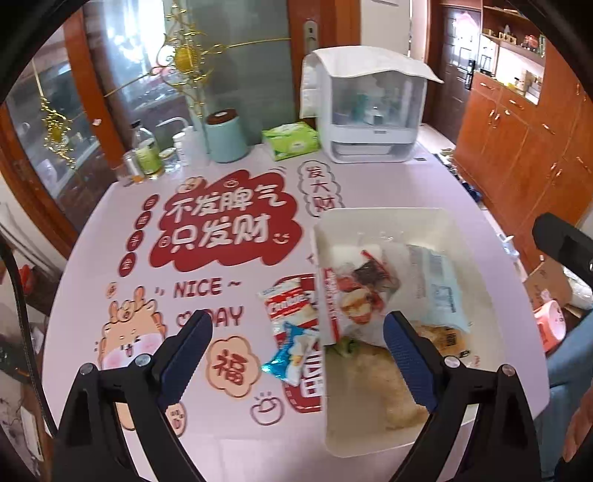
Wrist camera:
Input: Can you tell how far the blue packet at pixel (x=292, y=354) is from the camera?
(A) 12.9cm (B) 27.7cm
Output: (B) 27.7cm
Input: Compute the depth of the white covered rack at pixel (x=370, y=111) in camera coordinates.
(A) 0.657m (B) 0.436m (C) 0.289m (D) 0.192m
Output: (B) 0.436m
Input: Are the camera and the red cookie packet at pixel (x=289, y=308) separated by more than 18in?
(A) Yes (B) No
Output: (B) No
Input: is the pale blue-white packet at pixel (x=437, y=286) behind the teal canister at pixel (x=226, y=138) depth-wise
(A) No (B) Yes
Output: (A) No
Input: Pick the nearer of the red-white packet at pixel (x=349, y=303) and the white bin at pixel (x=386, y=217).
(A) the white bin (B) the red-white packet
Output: (B) the red-white packet
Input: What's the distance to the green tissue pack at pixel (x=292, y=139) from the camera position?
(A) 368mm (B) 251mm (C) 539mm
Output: (C) 539mm
